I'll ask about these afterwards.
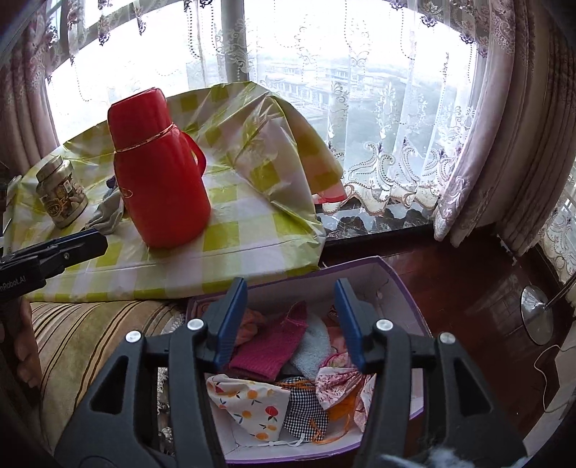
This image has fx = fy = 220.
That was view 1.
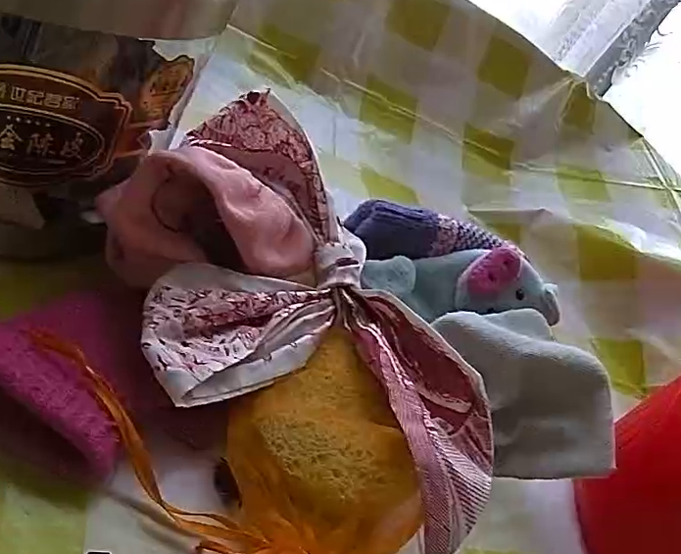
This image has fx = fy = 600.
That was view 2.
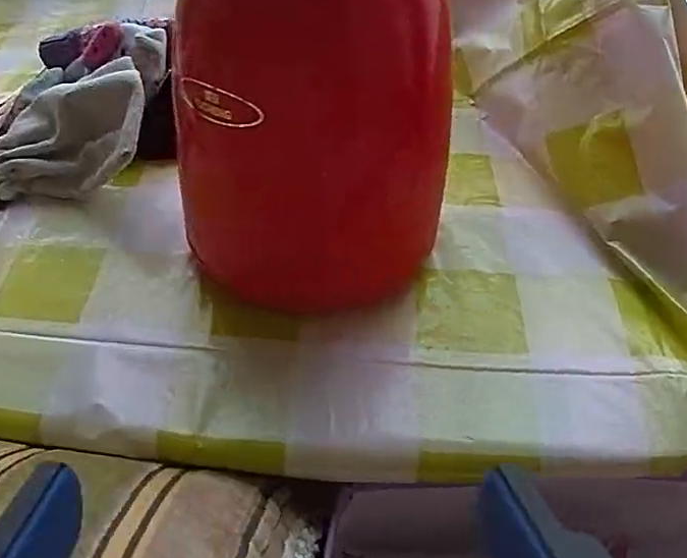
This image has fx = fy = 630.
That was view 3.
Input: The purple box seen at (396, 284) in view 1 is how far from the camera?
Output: 29.9 centimeters.
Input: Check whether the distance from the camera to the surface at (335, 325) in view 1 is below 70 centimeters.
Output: Yes.
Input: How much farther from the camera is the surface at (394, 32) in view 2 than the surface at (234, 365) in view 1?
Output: 29.5 centimeters.
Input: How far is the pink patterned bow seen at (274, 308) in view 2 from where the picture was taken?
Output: 24.1 centimeters.
